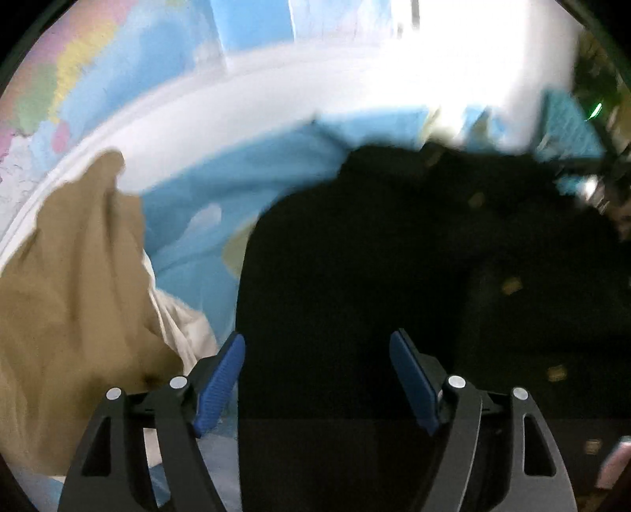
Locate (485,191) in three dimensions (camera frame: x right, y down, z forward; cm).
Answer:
(17.4, -8.2, 19.1)

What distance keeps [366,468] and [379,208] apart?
19.5 centimetres

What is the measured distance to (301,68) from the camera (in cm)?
19.5

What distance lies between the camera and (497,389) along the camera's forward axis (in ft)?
0.38

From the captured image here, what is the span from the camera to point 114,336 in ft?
0.27

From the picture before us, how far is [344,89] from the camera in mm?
233

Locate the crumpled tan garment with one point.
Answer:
(71, 295)

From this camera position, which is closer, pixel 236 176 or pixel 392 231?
pixel 392 231

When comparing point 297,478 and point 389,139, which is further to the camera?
point 389,139

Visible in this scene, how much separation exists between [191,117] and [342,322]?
0.25 meters

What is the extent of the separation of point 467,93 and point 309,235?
1.337 feet

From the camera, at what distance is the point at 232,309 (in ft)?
0.63

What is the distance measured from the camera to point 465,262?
0.536 feet

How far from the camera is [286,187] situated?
0.28 m

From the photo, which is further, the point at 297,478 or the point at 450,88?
the point at 450,88

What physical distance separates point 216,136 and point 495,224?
30.0 centimetres

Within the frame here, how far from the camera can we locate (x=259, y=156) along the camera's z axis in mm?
251

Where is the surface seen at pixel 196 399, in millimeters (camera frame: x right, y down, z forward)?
(-40, 43, 66)
